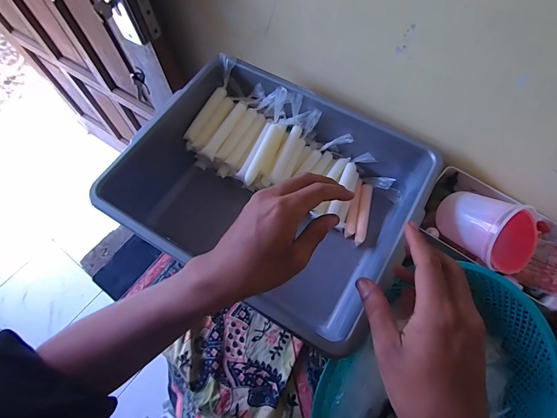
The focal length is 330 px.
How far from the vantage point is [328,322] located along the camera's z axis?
0.453 metres

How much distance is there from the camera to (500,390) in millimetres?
386

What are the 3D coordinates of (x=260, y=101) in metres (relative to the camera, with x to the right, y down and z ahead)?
(-0.029, -0.172, 0.523)

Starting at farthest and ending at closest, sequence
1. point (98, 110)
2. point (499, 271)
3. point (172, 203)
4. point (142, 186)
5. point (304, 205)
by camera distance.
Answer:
point (98, 110), point (172, 203), point (142, 186), point (499, 271), point (304, 205)

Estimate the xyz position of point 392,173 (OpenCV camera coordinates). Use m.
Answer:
(0.178, -0.055, 0.501)

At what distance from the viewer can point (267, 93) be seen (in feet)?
1.686

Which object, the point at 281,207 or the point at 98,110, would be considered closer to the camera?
the point at 281,207

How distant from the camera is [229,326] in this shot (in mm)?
468

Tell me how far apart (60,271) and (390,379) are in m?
1.285

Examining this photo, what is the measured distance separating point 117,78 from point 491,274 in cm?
87.8

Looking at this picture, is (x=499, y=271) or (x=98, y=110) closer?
(x=499, y=271)

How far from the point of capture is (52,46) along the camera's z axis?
884mm

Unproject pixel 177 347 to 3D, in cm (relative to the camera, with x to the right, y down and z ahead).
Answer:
(-13.9, 19.1, 45.4)

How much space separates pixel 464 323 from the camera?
9.34 inches

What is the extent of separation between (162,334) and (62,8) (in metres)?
0.713

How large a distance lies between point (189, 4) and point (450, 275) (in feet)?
1.970

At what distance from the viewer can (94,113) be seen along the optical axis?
45.53 inches

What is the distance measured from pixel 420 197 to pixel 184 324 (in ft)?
1.011

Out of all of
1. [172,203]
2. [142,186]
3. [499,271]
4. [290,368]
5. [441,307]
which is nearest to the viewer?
[441,307]

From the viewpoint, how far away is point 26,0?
0.782 metres

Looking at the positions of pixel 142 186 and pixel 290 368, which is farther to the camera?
pixel 142 186

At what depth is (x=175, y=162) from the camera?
0.530 meters

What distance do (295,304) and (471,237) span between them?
0.258m
